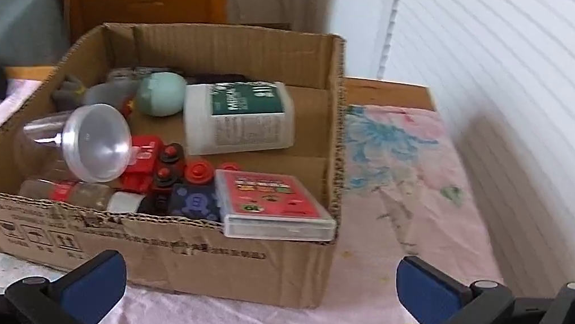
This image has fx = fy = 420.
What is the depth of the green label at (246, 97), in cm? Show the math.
Real size ≈ 5.4 cm
Edge pixels: (211, 99), (280, 97)
Apparent size = √((280 - 211)² + (99 - 97)²) = 69 px
Distance = focal length × real size / apparent size = 420 × 5.4 / 69 = 32.9 cm
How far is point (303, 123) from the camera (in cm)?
37.6
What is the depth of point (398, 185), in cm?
34.4
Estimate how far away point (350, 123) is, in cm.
40.4
